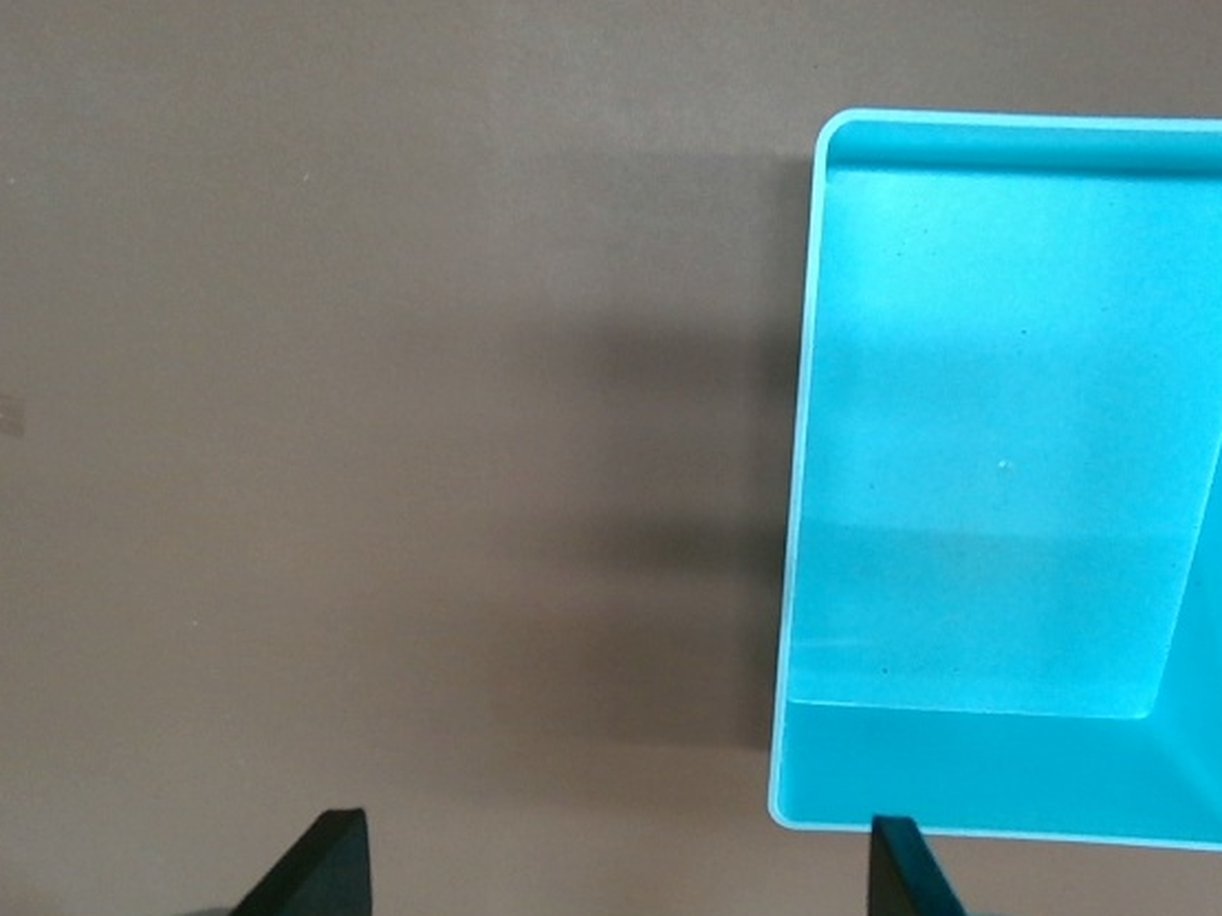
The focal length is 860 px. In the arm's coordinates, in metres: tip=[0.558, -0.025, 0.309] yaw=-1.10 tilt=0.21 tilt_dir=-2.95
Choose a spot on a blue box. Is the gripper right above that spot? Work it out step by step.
Blue box: pixel (1090, 408)
Where the gripper would land: (690, 456)
Gap right in the image ≈ 0.209 m
Gap up in the image ≈ 0.026 m
Image right, in the arm's axes = (cos(yaw), sin(yaw)) = (cos(-1.10), sin(-1.10)) = (0.454, -0.891)
Image up, in the arm's axes = (-sin(yaw), cos(yaw)) = (0.891, 0.454)
Move = gap right × image right + gap up × image up = 0.209 × (0.454, -0.891) + 0.026 × (0.891, 0.454) = (0.118, -0.174) m
Goal = tip + move = (0.558, -0.025) + (0.118, -0.174) = (0.676, -0.199) m
Length of the move = √(0.118² + (-0.174)²) = 0.210 m
Lined up (within 0.02 m)? 0.210 ≥ 0.02, so no
